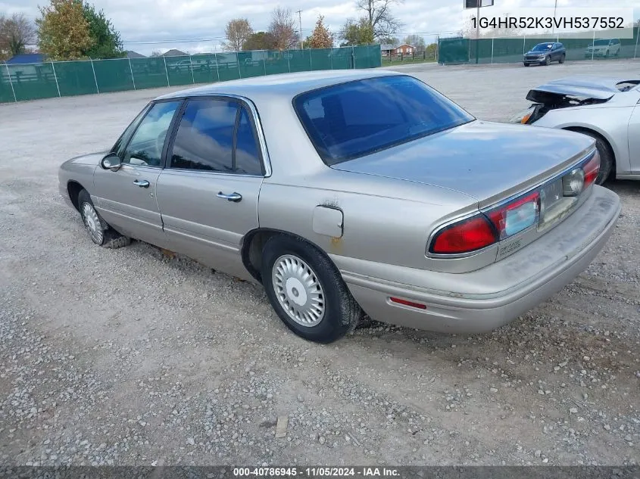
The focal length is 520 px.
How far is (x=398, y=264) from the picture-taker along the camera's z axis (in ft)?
8.43

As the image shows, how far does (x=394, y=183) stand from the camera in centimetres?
259

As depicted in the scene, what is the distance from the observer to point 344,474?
2.32 meters

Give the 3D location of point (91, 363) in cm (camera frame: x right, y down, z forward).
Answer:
(-146, 79, 332)

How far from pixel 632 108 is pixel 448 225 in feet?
13.9

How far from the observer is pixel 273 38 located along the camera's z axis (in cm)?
6469

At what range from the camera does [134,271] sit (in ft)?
15.6

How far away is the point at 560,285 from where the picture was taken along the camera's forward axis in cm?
274

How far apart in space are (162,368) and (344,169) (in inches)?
65.4

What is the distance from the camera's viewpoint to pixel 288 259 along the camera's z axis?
3.17m

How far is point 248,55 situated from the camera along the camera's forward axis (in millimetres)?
38375

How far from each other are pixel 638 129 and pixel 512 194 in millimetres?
3695

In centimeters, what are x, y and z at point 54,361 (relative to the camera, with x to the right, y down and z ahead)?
(-171, 79, 337)

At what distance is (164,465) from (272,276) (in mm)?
1302

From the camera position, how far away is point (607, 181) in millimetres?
6055

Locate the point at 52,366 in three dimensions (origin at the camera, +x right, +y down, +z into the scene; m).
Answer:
(-1.70, 0.81, 3.31)

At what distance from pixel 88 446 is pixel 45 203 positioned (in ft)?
18.8

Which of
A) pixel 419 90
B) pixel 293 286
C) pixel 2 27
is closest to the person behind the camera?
pixel 293 286

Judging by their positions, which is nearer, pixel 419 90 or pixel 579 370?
pixel 579 370

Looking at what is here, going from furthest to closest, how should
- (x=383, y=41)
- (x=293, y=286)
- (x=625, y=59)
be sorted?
(x=383, y=41) > (x=625, y=59) > (x=293, y=286)

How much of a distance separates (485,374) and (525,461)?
2.08 ft

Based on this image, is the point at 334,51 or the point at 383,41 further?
the point at 383,41

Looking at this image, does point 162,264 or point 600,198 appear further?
point 162,264
